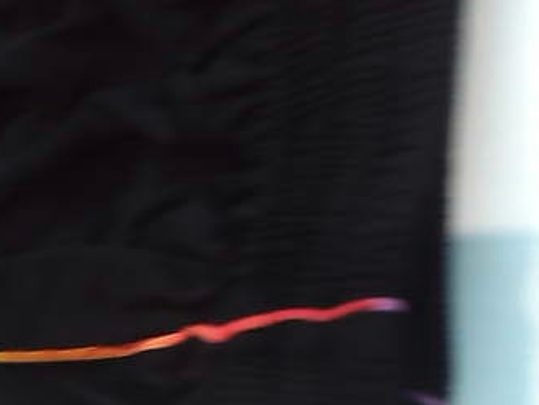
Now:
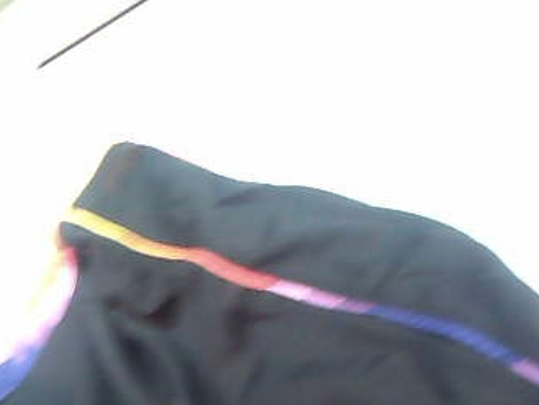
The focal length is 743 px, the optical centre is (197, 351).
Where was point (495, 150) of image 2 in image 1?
out of view
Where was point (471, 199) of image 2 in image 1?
out of view
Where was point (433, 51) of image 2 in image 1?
out of view
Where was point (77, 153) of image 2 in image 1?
out of view
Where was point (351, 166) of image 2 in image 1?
out of view
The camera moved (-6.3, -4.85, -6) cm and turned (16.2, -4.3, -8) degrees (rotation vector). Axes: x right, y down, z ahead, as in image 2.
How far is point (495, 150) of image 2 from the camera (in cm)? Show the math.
In image 1: out of view, so can't triangulate
Estimated depth ~ 29.8 cm
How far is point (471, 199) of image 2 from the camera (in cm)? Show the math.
In image 1: out of view, so can't triangulate
Estimated depth ~ 29.8 cm
